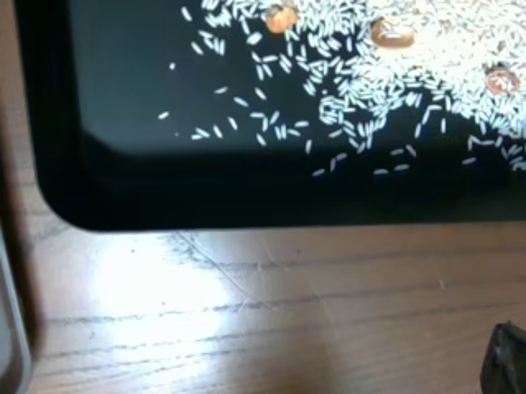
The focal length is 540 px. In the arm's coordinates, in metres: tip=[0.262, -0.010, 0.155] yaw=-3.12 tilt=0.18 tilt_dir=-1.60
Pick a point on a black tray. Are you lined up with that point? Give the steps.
Black tray: pixel (132, 178)
Where the gripper would land: (212, 161)
Error right in the picture ≈ -0.038 m
Error up in the picture ≈ -0.009 m
Picture right, in the arm's axes = (cos(yaw), sin(yaw)) = (cos(-3.12), sin(-3.12)) = (-1.000, -0.022)
Picture up, in the arm's axes = (-sin(yaw), cos(yaw)) = (0.022, -1.000)
Move = error right × picture right + error up × picture up = -0.038 × (-1.000, -0.022) + (-0.009) × (0.022, -1.000) = (0.038, 0.010) m
Goal = tip + move = (0.262, -0.010) + (0.038, 0.010) = (0.300, 0.000) m
Length of the move = √(0.038² + 0.010²) = 0.039 m
Lined up (within 0.02 m)? 0.039 ≥ 0.02, so no
